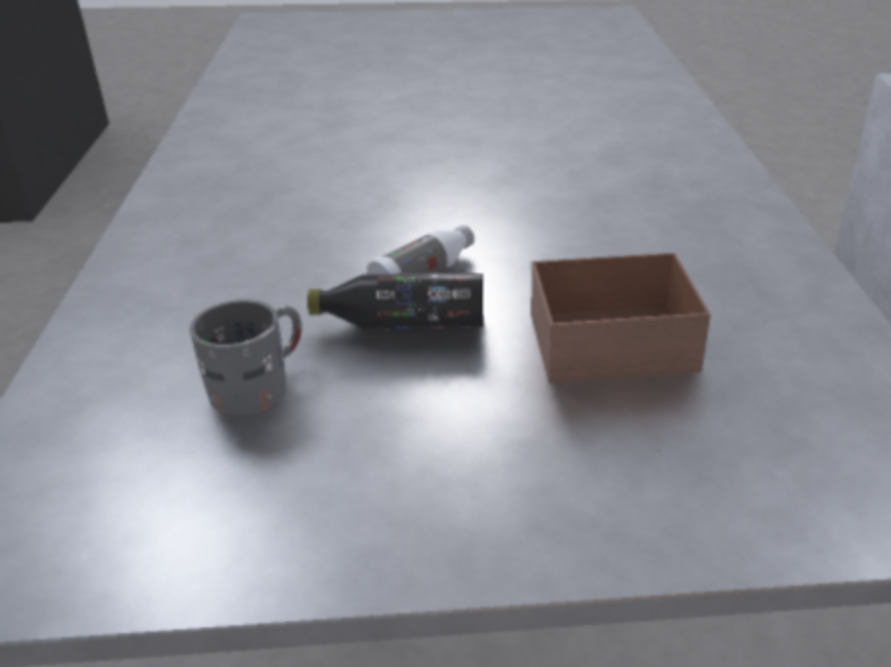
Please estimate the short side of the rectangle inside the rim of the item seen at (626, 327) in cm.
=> 12.2
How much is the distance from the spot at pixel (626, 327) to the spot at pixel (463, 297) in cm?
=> 18.4
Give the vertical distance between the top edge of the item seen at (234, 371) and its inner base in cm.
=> 8.2
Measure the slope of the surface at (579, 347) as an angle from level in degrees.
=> 90
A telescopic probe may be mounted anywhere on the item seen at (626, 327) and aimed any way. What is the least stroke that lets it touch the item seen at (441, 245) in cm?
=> 13.2
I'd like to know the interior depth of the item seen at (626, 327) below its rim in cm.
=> 7.0
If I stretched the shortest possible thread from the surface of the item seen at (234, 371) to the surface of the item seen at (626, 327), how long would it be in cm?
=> 24.9
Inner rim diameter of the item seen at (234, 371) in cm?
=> 7.4
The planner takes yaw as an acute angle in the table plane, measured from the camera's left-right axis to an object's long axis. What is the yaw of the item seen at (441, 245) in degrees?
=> 46
